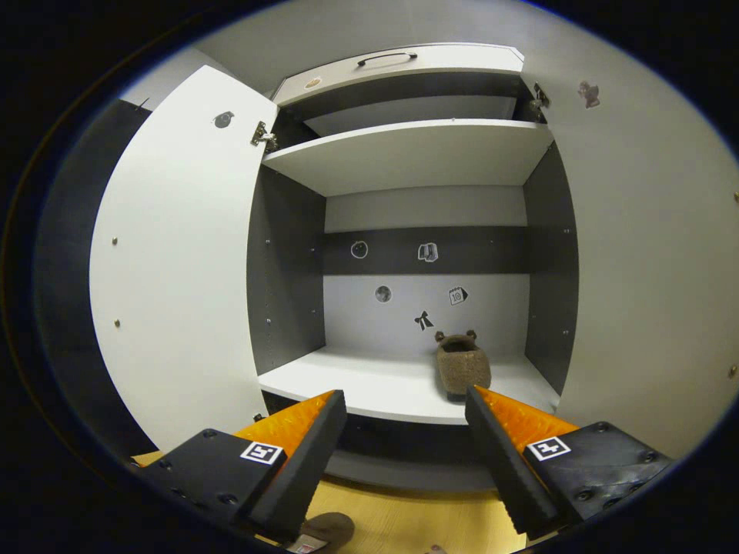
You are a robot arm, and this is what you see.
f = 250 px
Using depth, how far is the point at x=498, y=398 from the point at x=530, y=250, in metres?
Approx. 0.464 m.

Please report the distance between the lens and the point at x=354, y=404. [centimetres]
Approx. 31.1 cm.

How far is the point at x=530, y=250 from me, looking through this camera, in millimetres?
Approx. 451 mm.

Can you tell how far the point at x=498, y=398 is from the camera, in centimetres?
Approx. 10.8 cm.

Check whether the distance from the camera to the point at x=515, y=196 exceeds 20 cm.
Yep.

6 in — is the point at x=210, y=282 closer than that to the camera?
Nope.

